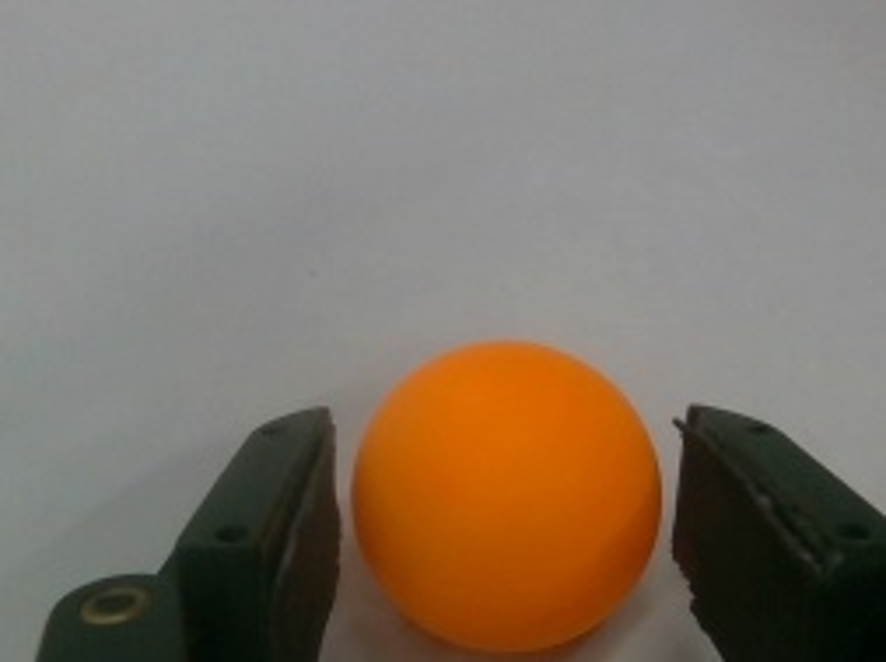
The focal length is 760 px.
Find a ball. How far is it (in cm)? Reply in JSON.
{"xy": [506, 495], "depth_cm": 7.2}
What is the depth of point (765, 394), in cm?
13.5
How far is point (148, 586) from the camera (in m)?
0.07
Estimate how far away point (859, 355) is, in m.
0.14
